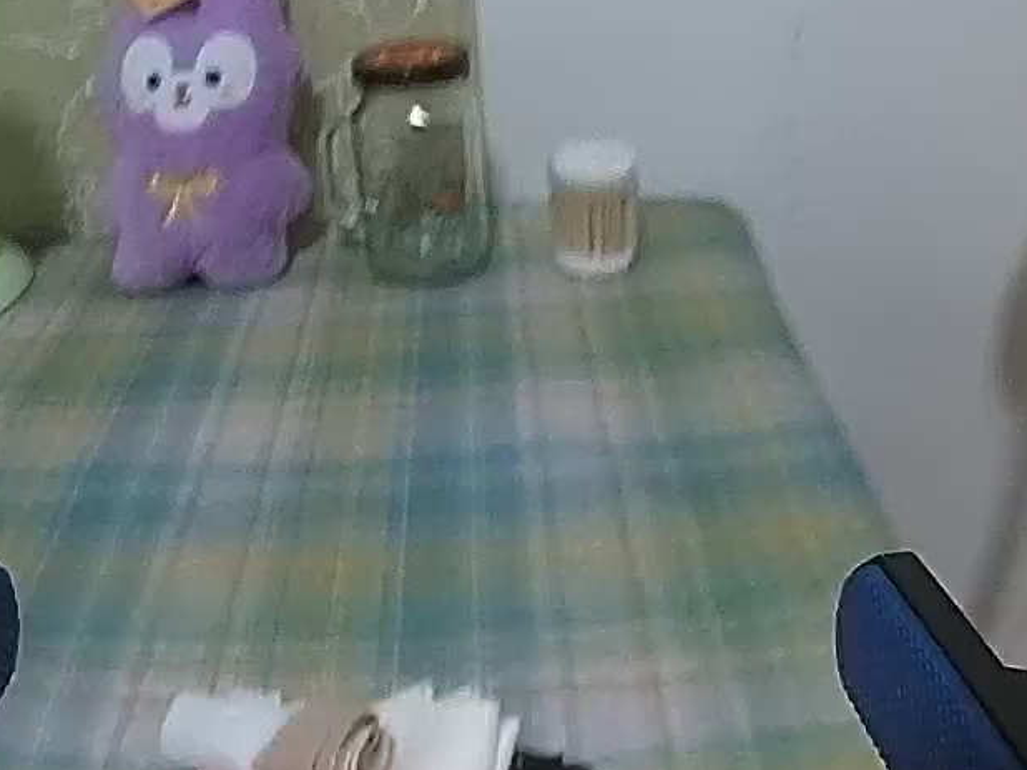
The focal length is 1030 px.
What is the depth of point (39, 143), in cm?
74.3
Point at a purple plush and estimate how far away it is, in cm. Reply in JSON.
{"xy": [196, 85], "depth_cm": 63.5}
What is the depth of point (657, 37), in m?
0.693
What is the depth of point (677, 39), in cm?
69.2
